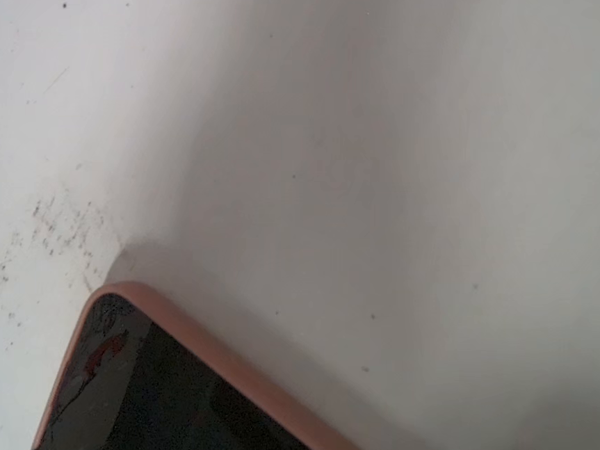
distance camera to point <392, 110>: 0.112 m
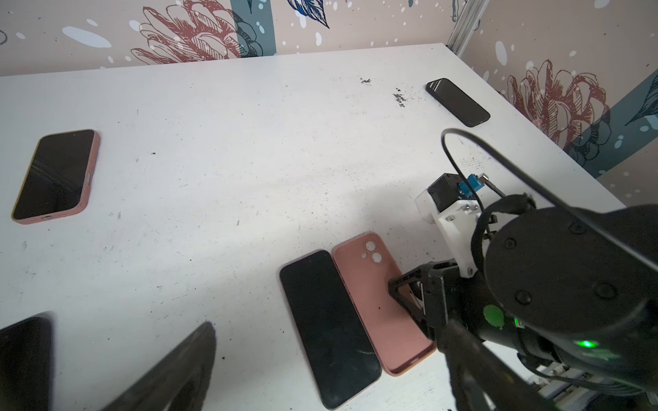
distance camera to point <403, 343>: 0.271 m
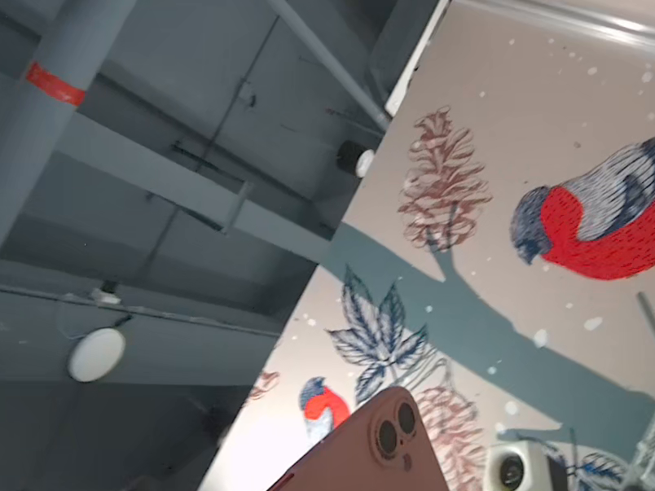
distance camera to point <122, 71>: 2.702 m
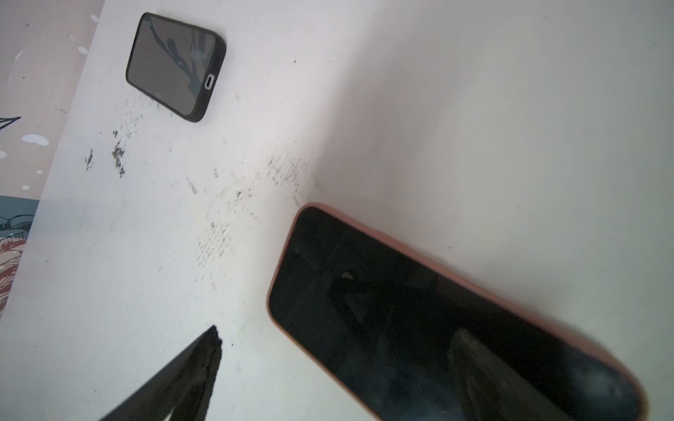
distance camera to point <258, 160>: 0.175 m
